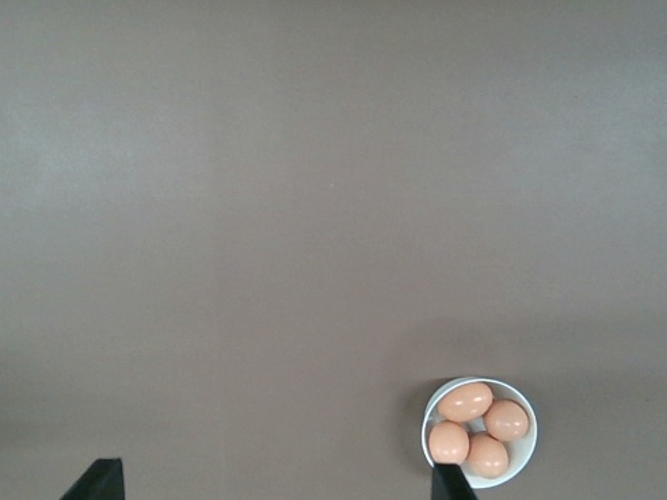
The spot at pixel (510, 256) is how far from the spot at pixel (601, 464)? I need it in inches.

10.3

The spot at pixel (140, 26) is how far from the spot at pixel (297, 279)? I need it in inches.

12.1

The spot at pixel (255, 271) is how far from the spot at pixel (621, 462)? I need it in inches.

18.3

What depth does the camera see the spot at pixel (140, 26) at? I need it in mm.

543

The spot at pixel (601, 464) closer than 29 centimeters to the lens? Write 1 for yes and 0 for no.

0

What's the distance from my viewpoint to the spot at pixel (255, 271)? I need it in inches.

22.2

